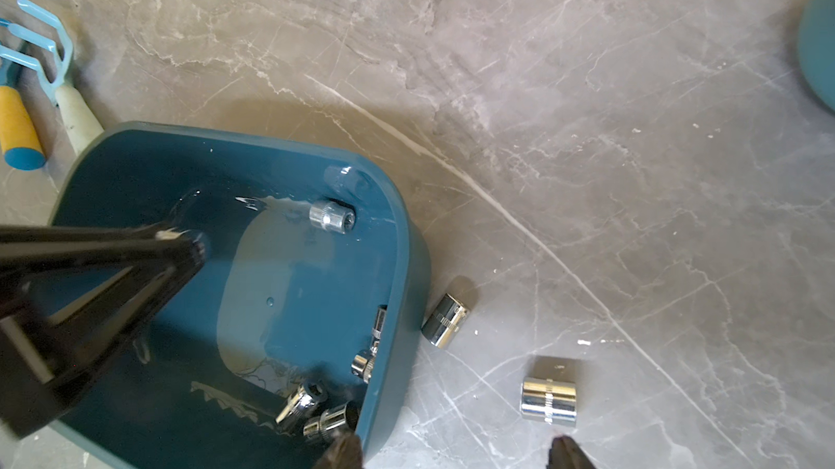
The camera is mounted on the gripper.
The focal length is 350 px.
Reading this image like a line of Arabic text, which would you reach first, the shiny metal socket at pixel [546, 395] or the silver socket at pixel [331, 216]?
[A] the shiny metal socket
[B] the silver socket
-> A
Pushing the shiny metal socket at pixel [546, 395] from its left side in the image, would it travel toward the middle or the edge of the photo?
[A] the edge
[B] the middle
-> A
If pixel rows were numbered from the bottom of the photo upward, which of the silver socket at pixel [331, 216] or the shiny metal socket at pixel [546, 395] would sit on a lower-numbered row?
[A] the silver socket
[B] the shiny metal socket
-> B
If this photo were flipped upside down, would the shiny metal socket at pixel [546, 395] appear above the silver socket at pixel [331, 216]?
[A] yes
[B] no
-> A
